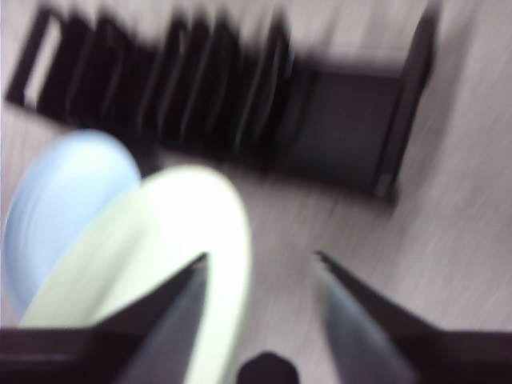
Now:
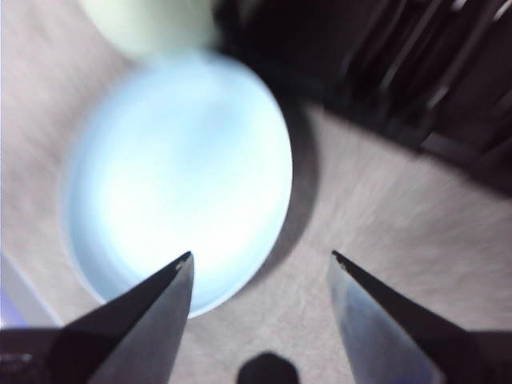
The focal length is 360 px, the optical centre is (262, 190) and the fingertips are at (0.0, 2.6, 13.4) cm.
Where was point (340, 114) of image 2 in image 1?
[178, 150]
